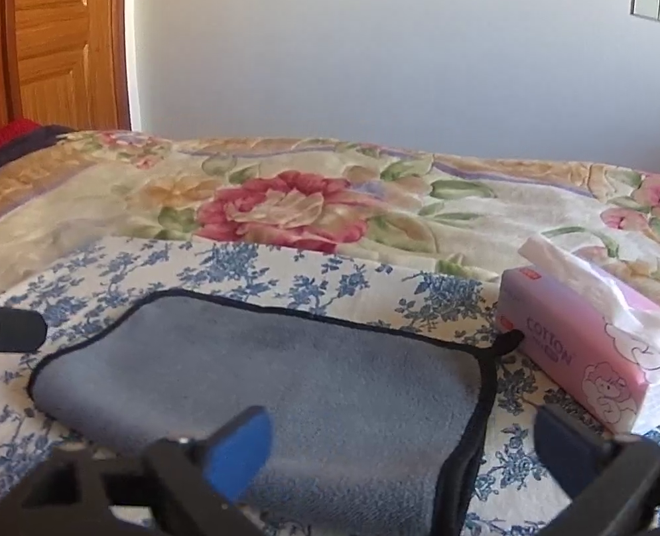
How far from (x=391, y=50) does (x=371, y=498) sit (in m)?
1.570

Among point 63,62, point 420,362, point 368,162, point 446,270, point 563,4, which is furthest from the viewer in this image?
point 63,62

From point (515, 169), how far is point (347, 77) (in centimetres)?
100.7

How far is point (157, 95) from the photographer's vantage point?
193.9 cm

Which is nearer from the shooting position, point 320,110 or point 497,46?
point 497,46

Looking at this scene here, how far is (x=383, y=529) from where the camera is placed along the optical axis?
210 mm

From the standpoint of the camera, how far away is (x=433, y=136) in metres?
1.607

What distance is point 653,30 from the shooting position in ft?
3.819

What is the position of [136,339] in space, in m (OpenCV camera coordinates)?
(-0.159, 0.056, 0.376)

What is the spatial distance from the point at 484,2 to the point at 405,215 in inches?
42.98

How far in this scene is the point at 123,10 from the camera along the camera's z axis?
1.734 metres

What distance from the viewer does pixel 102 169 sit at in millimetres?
859

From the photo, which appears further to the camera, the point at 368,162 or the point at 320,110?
the point at 320,110

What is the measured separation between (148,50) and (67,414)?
77.53 inches

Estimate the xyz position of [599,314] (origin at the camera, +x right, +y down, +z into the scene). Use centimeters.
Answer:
(18.3, 3.0, 29.8)

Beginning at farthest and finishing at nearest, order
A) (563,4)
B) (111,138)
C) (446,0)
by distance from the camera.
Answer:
(446,0) > (563,4) > (111,138)

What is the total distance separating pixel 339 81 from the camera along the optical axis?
64.68 inches

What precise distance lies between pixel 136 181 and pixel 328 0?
1.079 meters

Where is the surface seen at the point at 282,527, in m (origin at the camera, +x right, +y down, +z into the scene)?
(-0.029, 0.136, 0.234)

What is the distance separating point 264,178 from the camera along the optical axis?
81.3cm

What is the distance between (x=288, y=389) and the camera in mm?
327

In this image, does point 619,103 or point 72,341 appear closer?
point 72,341

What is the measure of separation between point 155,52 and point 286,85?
25.40 inches
